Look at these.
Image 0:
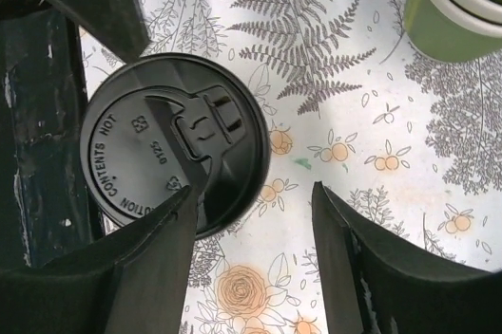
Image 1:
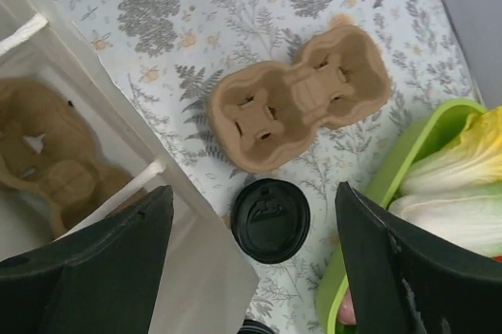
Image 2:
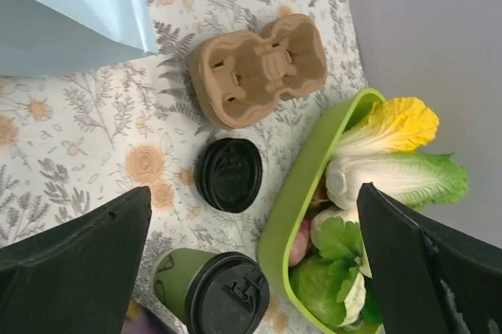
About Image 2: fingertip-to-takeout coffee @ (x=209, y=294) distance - 0.21 m
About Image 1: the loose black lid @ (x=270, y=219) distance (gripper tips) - 0.28 m
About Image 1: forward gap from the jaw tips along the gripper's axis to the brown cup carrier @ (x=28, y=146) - 0.13 m
